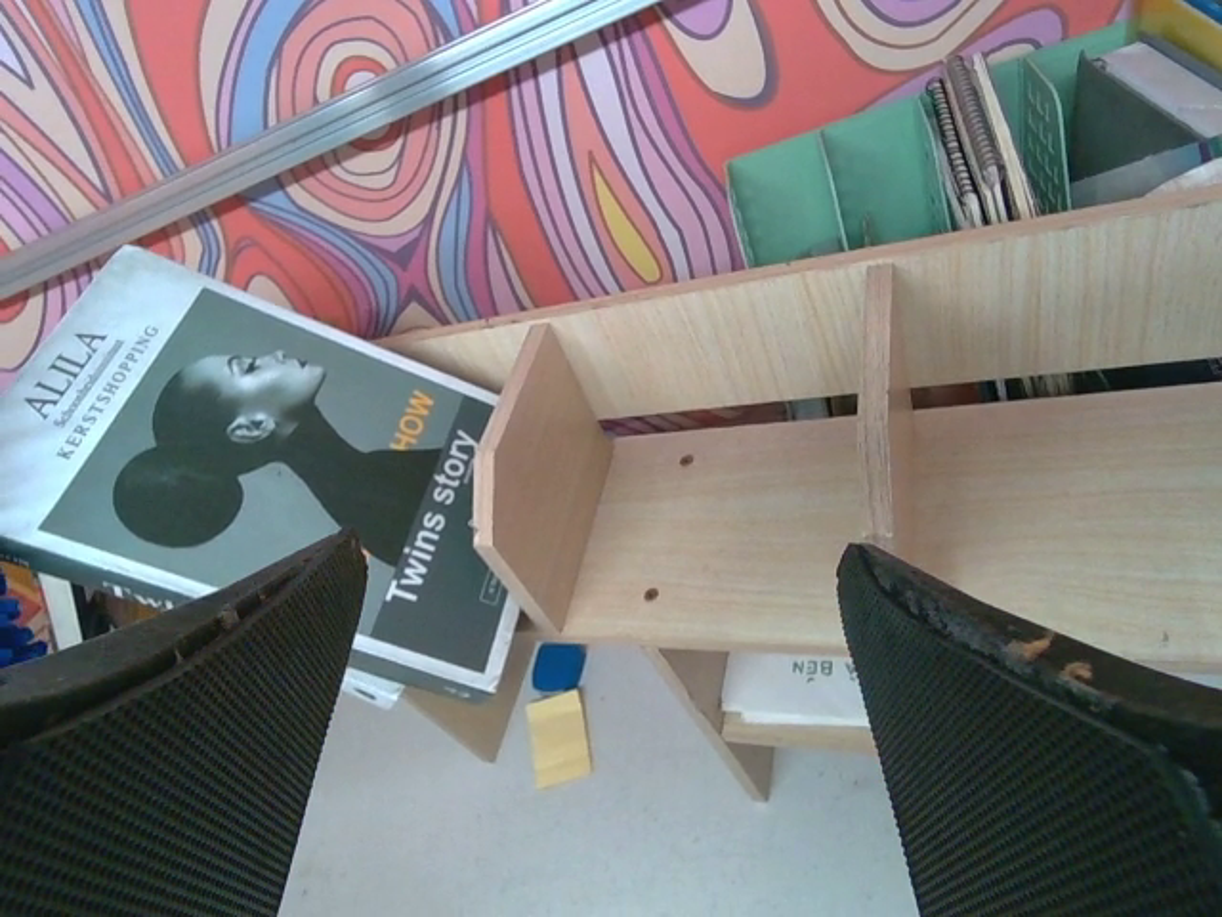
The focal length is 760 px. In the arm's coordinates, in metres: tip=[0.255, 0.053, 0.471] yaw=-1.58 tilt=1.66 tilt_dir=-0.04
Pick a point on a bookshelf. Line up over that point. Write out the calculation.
Bookshelf: at (690, 545)
Going straight down, the gripper lands at: (825, 884)
Gap right in the image ≈ -0.042 m
Gap up in the image ≈ 0.178 m
Image right, in the arm's axes = (cos(yaw), sin(yaw)) = (cos(-1.58), sin(-1.58)) = (-0.009, -1.000)
Image up, in the arm's axes = (-sin(yaw), cos(yaw)) = (1.000, -0.009)
Move = gap right * image right + gap up * image up = -0.042 * (-0.009, -1.000) + 0.178 * (1.000, -0.009) = (0.178, 0.040) m
New position = tip + move = (0.255, 0.053) + (0.178, 0.040) = (0.433, 0.093) m
Length of the move = sqrt(0.178^2 + 0.040^2) = 0.182 m
Already lined up (within 0.02 m)? 0.182 >= 0.02, so no
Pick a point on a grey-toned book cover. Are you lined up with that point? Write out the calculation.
Grey-toned book cover: at (197, 428)
Going straight down, the gripper lands at: (825, 884)
Gap right in the image ≈ -0.249 m
Gap up in the image ≈ 0.190 m
Image right, in the arm's axes = (cos(yaw), sin(yaw)) = (cos(-1.58), sin(-1.58)) = (-0.009, -1.000)
Image up, in the arm's axes = (-sin(yaw), cos(yaw)) = (1.000, -0.009)
Move = gap right * image right + gap up * image up = -0.249 * (-0.009, -1.000) + 0.190 * (1.000, -0.009) = (0.192, 0.247) m
New position = tip + move = (0.255, 0.053) + (0.192, 0.247) = (0.447, 0.300) m
Length of the move = sqrt(0.192^2 + 0.247^2) = 0.313 m
Lined up (within 0.02 m)? 0.313 >= 0.02, so no
